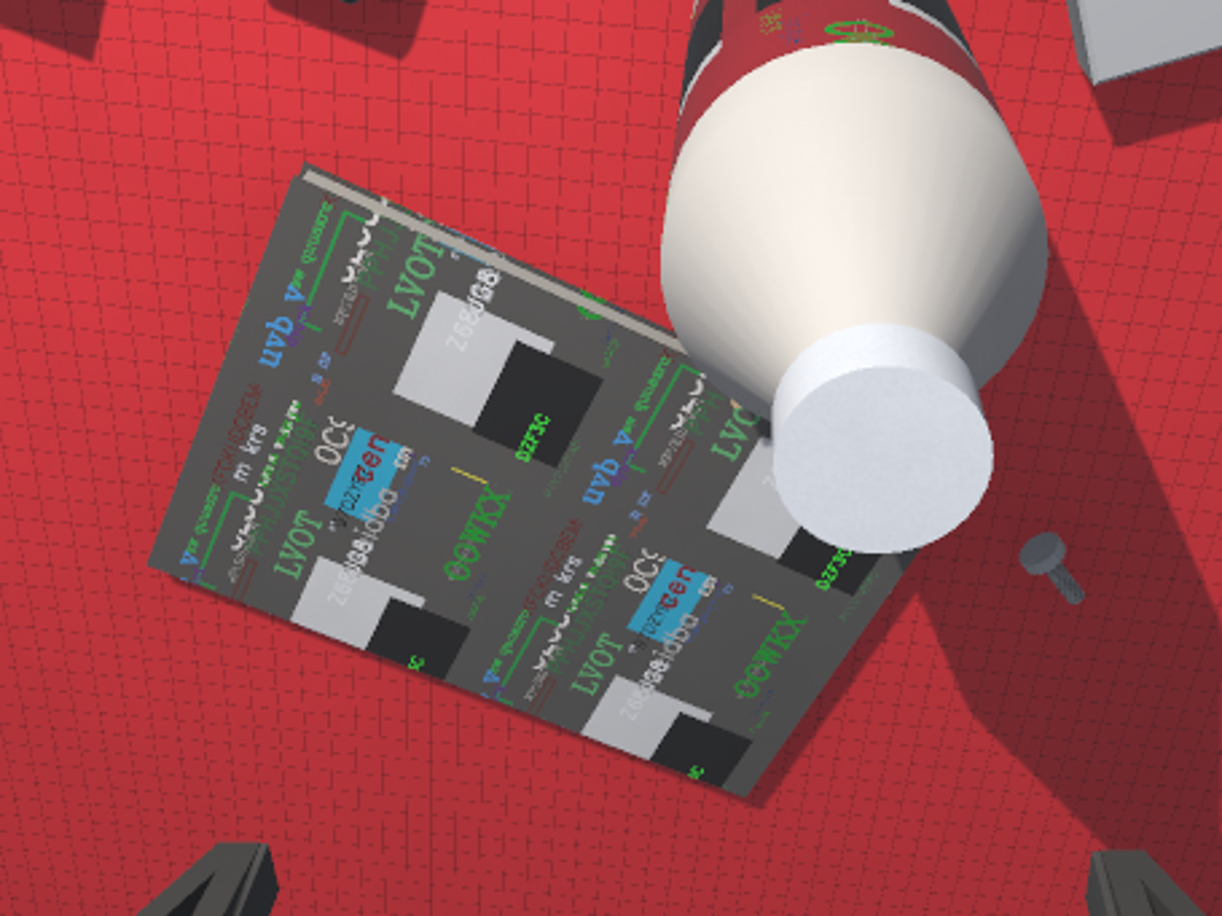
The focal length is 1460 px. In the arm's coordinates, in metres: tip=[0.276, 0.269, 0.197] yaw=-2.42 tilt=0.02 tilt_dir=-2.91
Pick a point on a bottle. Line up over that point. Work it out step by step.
Bottle: pixel (850, 235)
Where the gripper would land: (706, 344)
Gap right in the picture ≈ 0.022 m
Gap up in the picture ≈ 0.026 m
Picture right, in the arm's axes = (cos(yaw), sin(yaw)) = (cos(-2.42), sin(-2.42)) = (-0.751, -0.661)
Picture up, in the arm's axes = (-sin(yaw), cos(yaw)) = (0.661, -0.751)
Move = gap right × picture right + gap up × picture up = 0.022 × (-0.751, -0.661) + 0.026 × (0.661, -0.751) = (0.001, -0.034) m
New position = tip + move = (0.276, 0.269) + (0.001, -0.034) = (0.277, 0.235) m
Distance to move = √(0.001² + (-0.034)²) = 0.034 m
Already lined up (within 0.02 m)? 0.034 ≥ 0.02, so no
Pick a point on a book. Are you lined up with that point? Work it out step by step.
Book: pixel (508, 492)
Where the gripper would land: (706, 344)
Gap right in the picture ≈ -0.067 m
Gap up in the picture ≈ -0.128 m
Picture right, in the arm's axes = (cos(yaw), sin(yaw)) = (cos(-2.42), sin(-2.42)) = (-0.751, -0.661)
Picture up, in the arm's axes = (-sin(yaw), cos(yaw)) = (0.661, -0.751)
Move = gap right × picture right + gap up × picture up = -0.067 × (-0.751, -0.661) + (-0.128) × (0.661, -0.751) = (-0.034, 0.140) m
New position = tip + move = (0.276, 0.269) + (-0.034, 0.140) = (0.242, 0.409) m
Distance to move = √((-0.034)² + 0.140²) = 0.144 m
Lined up (within 0.02 m)? 0.144 ≥ 0.02, so no
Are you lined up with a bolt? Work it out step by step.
Bolt: pixel (1048, 562)
Where the gripper would land: (706, 344)
Gap right in the picture ≈ 0.099 m
Gap up in the picture ≈ -0.154 m
Picture right, in the arm's axes = (cos(yaw), sin(yaw)) = (cos(-2.42), sin(-2.42)) = (-0.751, -0.661)
Picture up, in the arm's axes = (-sin(yaw), cos(yaw)) = (0.661, -0.751)
Move = gap right × picture right + gap up × picture up = 0.099 × (-0.751, -0.661) + (-0.154) × (0.661, -0.751) = (-0.176, 0.050) m
New position = tip + move = (0.276, 0.269) + (-0.176, 0.050) = (0.100, 0.319) m
Distance to move = √((-0.176)² + 0.050²) = 0.183 m
Lined up (within 0.02 m)? 0.183 ≥ 0.02, so no
